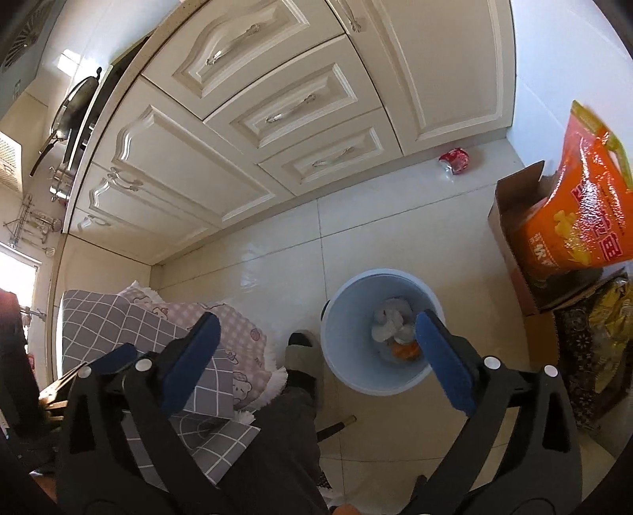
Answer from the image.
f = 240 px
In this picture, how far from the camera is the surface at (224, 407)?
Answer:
26.4 centimetres
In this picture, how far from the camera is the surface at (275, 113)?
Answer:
53.9 centimetres
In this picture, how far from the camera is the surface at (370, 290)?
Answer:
54.1 centimetres
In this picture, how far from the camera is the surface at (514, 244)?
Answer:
44.6 centimetres
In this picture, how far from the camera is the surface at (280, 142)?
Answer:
63.7 centimetres
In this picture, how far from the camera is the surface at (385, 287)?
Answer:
54.9 centimetres
